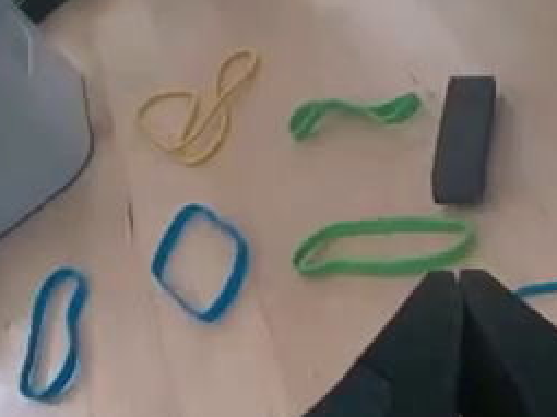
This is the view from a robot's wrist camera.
Q: Need depth of the surface at (x=186, y=236) from the camera.
Options: 756 millimetres | 1571 millimetres | 364 millimetres | 3264 millimetres
A: 364 millimetres
Q: What's nearer the camera in this picture, the surface at (x=191, y=287) or the surface at (x=470, y=86)?
Options: the surface at (x=191, y=287) | the surface at (x=470, y=86)
A: the surface at (x=470, y=86)
Q: Which one's further back, the surface at (x=499, y=116) or the surface at (x=46, y=60)?
Options: the surface at (x=499, y=116) | the surface at (x=46, y=60)
A: the surface at (x=46, y=60)
Q: Estimate, in the real 3D scene, the distance from the surface at (x=409, y=383) to the surface at (x=496, y=86).
Options: 145 millimetres | 254 millimetres
A: 254 millimetres
Q: If I'm looking through this camera, how far away is the surface at (x=409, y=383)?
Options: 68 millimetres | 163 millimetres | 106 millimetres | 251 millimetres
A: 68 millimetres
Q: From where this photo was taken, how far away is the surface at (x=496, y=86)?
Options: 298 millimetres | 536 millimetres
A: 298 millimetres
Q: Say how far the surface at (x=186, y=236) is from the surface at (x=46, y=60).
Options: 68 millimetres | 181 millimetres | 111 millimetres | 294 millimetres
A: 181 millimetres
